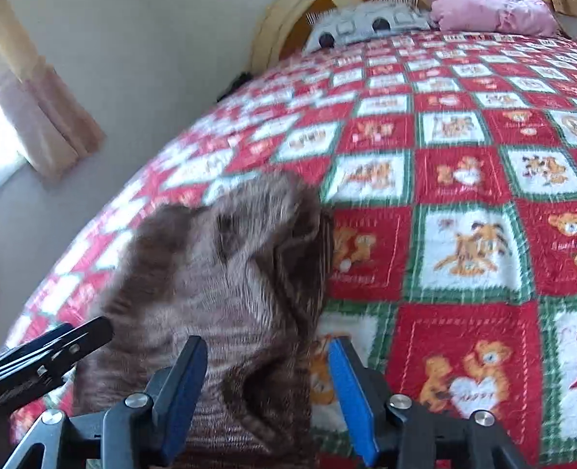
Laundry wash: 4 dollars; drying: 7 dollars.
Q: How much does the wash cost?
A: The wash costs 4 dollars.
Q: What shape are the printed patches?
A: They are roughly square.
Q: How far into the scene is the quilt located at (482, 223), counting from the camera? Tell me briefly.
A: Close to 19.0 cm.
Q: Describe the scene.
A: A bed with a red, white and green checked cover printed with teddy bears fills most of the view. A crumpled brown cloth lies over its near edge, and pillows rest at the far end. Black and blue gripper parts show along the bottom.
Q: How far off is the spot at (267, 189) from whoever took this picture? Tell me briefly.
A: Approximately 24.0 cm.
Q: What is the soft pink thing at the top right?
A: It looks like a pillow.
